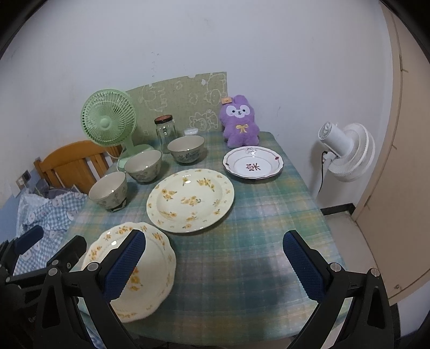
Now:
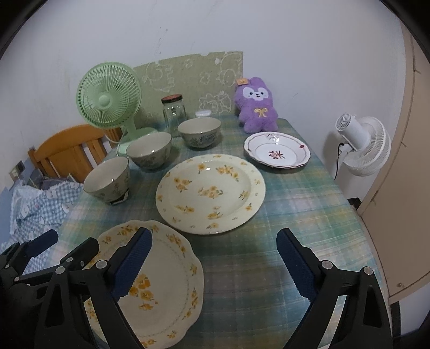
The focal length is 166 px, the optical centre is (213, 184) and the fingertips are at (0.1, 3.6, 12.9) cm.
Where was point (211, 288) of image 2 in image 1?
[184, 275]
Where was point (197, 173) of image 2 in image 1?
[181, 185]
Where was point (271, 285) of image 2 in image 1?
[233, 276]
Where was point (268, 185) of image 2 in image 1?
[241, 194]
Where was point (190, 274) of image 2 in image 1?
[167, 262]
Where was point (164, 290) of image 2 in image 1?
[148, 275]
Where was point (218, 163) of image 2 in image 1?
[199, 176]
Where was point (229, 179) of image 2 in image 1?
[207, 189]
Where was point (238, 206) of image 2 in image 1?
[211, 211]
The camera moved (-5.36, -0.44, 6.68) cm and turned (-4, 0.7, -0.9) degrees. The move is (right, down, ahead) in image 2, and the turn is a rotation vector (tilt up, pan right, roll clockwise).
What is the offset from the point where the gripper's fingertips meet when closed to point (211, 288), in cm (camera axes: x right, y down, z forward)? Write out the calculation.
In image 1: (184, 275)
Lens distortion: too large to triangulate
Depth by eye ≈ 19.8 cm
Right of the camera ≈ -0.4 cm
Down from the camera ≈ 14.6 cm
Offset = (right, down, depth) - fingertips = (-0.4, 14.6, 19.8) - (0.1, 3.6, 12.9) = (-0.5, 11.0, 6.9) cm
Between the fingers? no
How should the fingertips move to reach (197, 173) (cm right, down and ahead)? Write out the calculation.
In image 1: (181, 185)
Lens distortion: small
Without the rotation = (181, 185) rotated by (4, -0.7, 0.9) degrees = (179, 173)
Disparity in x = 179 - 197 = -18 px
Pixels from centre = 179 - 213 = -34 px
Depth = (focal length × move right - pixels from centre × move ahead) / disparity = (166 × (-5.36) - (-34) × 6.68) / (-18) = (-889.76 - (-227.12)) / (-18) = -662.64 / (-18) = 36.8 cm
Right of the camera ≈ -3.7 cm
Down from the camera ≈ -2.3 cm
Offset = (right, down, depth) - fingertips = (-3.7, -2.3, 36.8) - (0.1, 3.6, 12.9) = (-3.8, -5.9, 23.9) cm
Between the fingers? no
